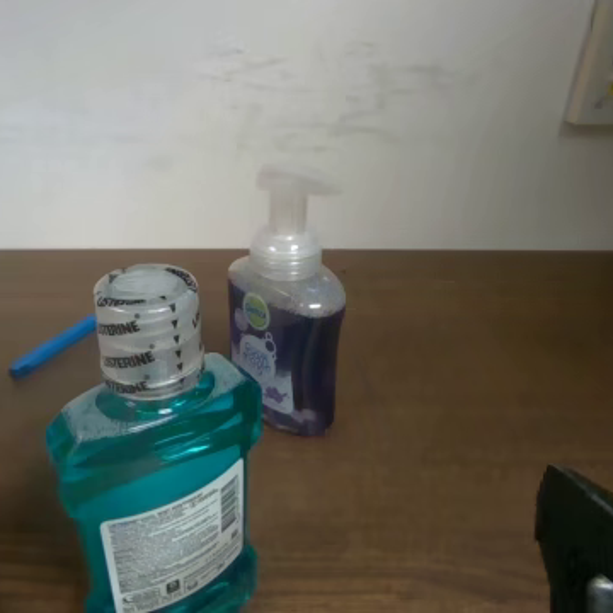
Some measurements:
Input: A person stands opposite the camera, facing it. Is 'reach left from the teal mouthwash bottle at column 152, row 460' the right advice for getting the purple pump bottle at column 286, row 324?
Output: yes
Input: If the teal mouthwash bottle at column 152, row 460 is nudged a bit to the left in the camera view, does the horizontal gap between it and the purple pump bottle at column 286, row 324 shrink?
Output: no
